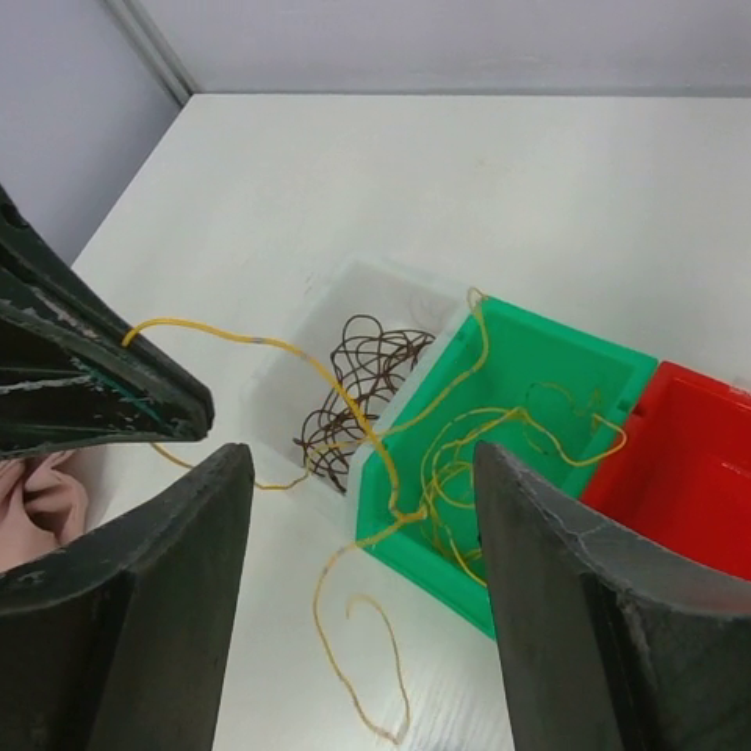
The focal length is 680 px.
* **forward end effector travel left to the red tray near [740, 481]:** 5in
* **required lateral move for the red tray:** right
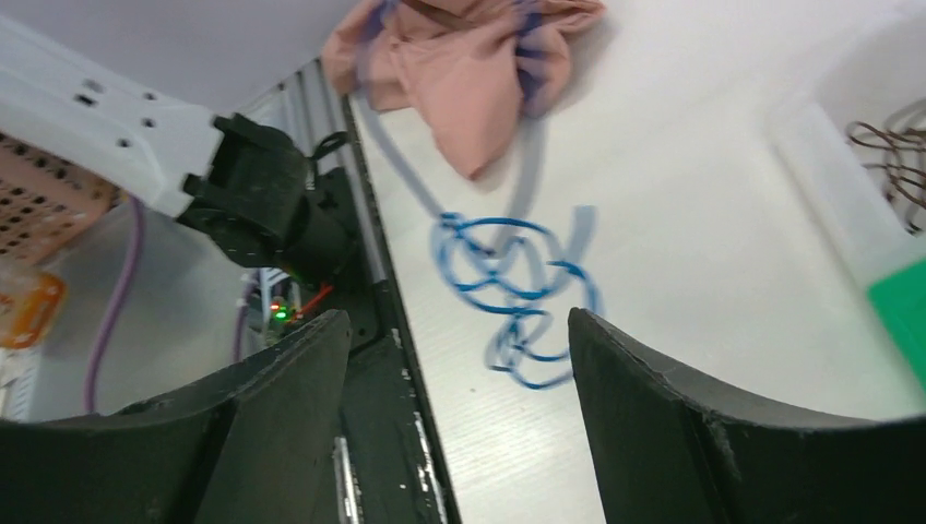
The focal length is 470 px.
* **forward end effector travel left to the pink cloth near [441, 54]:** 13in
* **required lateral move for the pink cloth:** left
